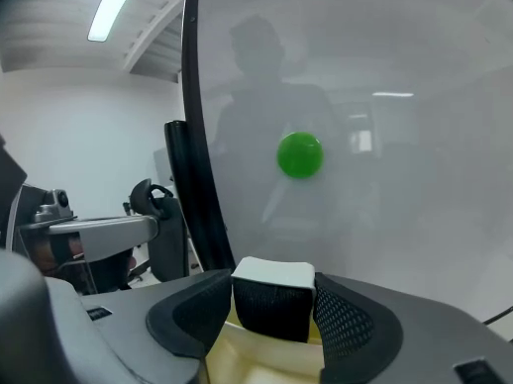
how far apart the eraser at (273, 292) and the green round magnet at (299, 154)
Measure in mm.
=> About 90mm
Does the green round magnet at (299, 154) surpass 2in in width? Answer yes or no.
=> No
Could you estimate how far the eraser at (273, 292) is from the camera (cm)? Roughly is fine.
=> About 8cm
